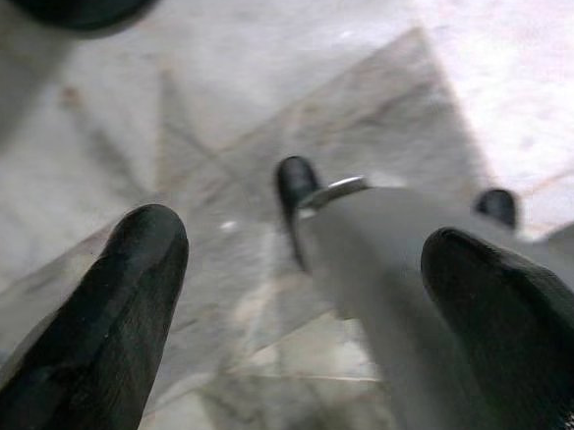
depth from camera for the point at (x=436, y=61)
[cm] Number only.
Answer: 58.8
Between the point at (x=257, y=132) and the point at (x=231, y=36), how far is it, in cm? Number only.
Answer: 13.8
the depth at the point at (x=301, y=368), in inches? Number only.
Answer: 25.7
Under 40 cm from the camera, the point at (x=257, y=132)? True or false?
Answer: False
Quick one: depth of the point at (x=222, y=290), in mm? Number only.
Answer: 631
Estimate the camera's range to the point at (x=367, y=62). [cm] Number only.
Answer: 58.5
